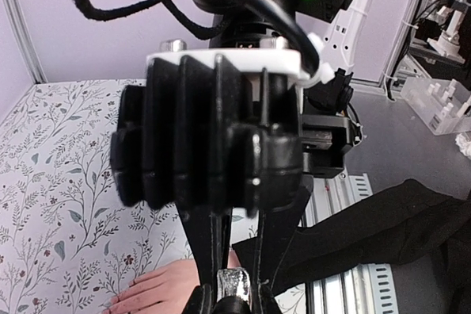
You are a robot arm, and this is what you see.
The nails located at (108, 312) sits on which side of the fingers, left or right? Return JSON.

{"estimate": "left"}

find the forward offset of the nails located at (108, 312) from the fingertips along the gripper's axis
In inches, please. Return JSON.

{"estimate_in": 3.7}

